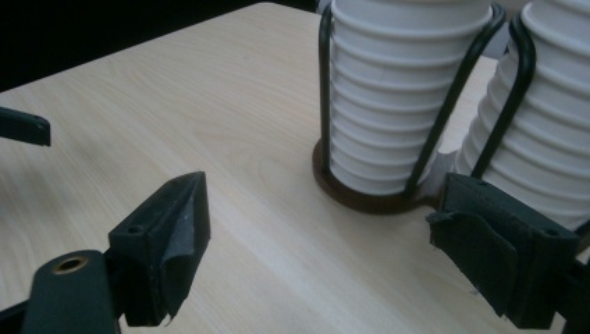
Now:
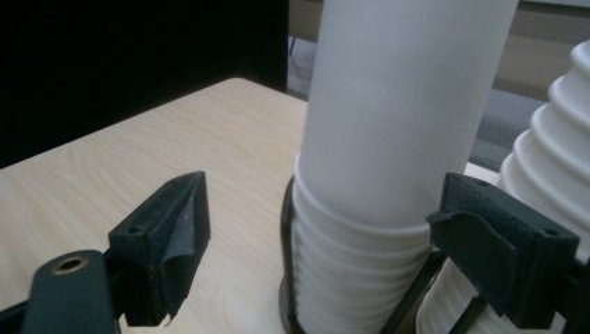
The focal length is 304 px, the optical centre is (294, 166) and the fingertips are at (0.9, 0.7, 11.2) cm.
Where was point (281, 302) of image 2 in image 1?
[316, 162]
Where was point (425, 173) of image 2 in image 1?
out of view
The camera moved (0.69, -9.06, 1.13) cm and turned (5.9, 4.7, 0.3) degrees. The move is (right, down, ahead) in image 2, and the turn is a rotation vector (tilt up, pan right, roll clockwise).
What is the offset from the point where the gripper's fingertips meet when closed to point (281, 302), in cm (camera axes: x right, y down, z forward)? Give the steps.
In image 1: (316, 162)
Lens distortion: small
With the camera's turn undone = (316, 162) rotated by (-5.9, -4.7, -0.3) degrees = (291, 193)
Parallax in y = 193 − 302 = -109 px
Pixels from centre = 193 − 166 = 27 px
Depth = (focal length × move down − pixels from centre × move ahead) / parallax = (304 × (-9.06) − 27 × 1.13) / (-109) = (-2754.24 − 30.51) / (-109) = -2784.75 / (-109) = 25.5 cm
Right of the camera = (x − centre x) × depth / focal length = (281 − 294) × 25.5 / 304 = -1.1 cm
Down from the camera = (y − centre y) × depth / focal length = (302 − 166) × 25.5 / 304 = 11.4 cm
From the fingertips = (right, down, depth) − fingertips = (-1.1, 11.4, 25.5) − (0.9, 0.7, 11.2) = (-2.0, 10.7, 14.3) cm
Between the fingers? no
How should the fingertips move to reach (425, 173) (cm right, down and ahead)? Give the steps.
In image 1: out of view, so can't triangulate
Estimated depth ≈ 12.8 cm
Right of the camera = (x − centre x) × depth / focal length = (425 − 294) × 12.8 / 304 = 5.5 cm
Down from the camera = (y − centre y) × depth / focal length = (173 − 166) × 12.8 / 304 = 0.3 cm
From the fingertips = (right, down, depth) − fingertips = (5.5, 0.3, 12.8) − (0.9, 0.7, 11.2) = (4.6, -0.4, 1.6) cm
Between the fingers? no
